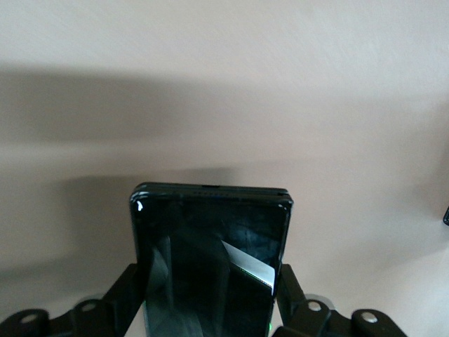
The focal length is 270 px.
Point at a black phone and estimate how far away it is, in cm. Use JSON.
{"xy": [211, 241], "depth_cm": 12.4}
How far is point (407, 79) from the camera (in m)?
0.243
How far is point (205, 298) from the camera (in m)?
0.135
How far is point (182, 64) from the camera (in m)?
0.146
